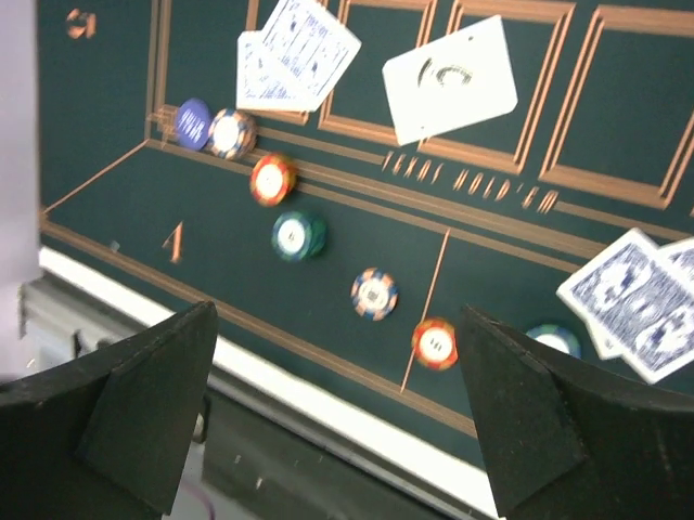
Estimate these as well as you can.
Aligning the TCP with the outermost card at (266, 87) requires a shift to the left.
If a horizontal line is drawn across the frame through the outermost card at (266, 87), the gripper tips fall below it.
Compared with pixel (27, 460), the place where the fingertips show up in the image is higher.
